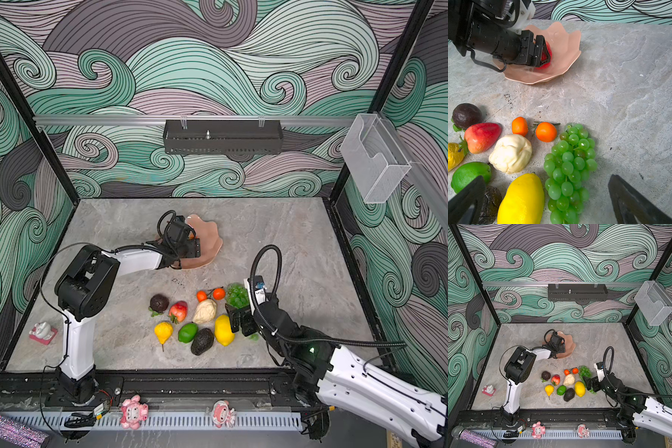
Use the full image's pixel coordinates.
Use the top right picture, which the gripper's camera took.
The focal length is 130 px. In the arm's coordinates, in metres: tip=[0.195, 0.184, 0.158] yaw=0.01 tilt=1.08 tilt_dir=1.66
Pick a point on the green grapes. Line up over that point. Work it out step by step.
Green grapes: at (569, 164)
Going straight down, the gripper lands at: (556, 192)
Error right in the image ≈ 0.023 m
Error up in the image ≈ 0.032 m
Image right, in the arm's axes = (cos(yaw), sin(yaw)) = (cos(0.01), sin(0.01)) = (1.000, 0.010)
Image up, in the arm's axes = (-sin(yaw), cos(yaw)) = (-0.010, 1.000)
Move = error right · image right + error up · image up = 0.023 · (1.000, 0.010) + 0.032 · (-0.010, 1.000) = (0.023, 0.032) m
New position = tip + move = (0.195, 0.184) + (0.023, 0.032) = (0.218, 0.216) m
Length of the move = √(0.023² + 0.032²) = 0.039 m
Already lined up (within 0.02 m)? 0.039 ≥ 0.02, so no
